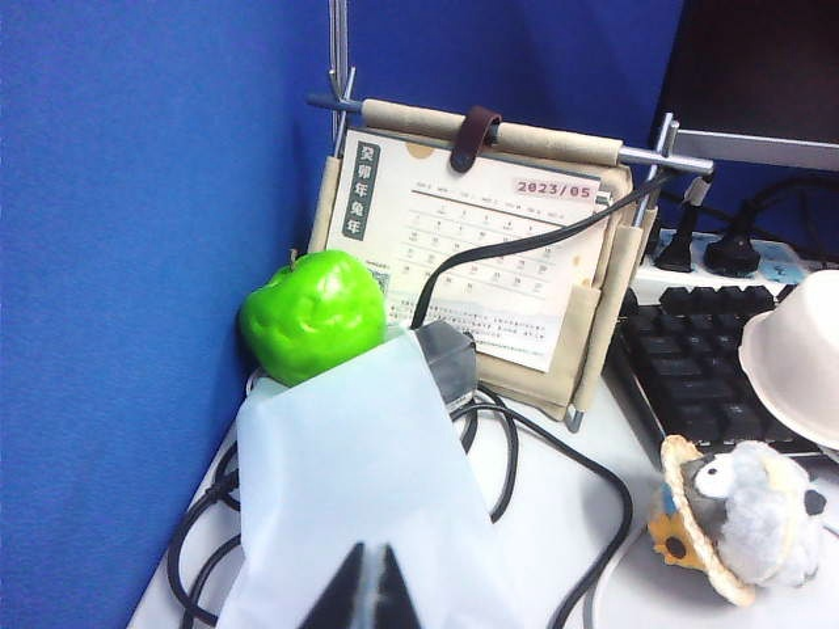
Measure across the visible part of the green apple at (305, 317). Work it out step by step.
Physical span ≈ 8.0 cm
Edges: (246, 346), (377, 282)
Span in the image = √((377 - 246)² + (346 - 282)²) = 146 px
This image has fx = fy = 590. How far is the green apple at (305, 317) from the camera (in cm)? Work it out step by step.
Depth = focal length · physical span / span in the image = 590 · 8.0 / 146 = 32.3 cm
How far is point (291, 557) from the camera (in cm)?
21.0
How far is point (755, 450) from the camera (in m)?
0.258
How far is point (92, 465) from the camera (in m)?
0.210
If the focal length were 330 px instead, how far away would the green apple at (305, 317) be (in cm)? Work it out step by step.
Depth = focal length · physical span / span in the image = 330 · 8.0 / 146 = 18.1 cm
